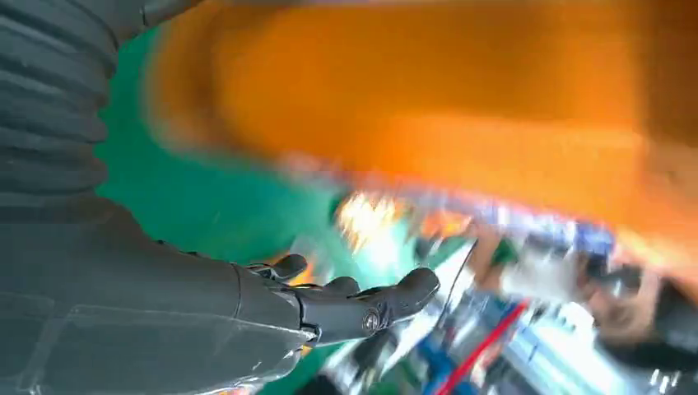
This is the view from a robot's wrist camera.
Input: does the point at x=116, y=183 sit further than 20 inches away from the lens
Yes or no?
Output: no
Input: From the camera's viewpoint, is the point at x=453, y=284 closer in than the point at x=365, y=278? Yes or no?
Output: no
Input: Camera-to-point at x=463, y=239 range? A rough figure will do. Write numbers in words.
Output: thirty-four inches
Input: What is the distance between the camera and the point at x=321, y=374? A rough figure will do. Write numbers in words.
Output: thirty-one inches
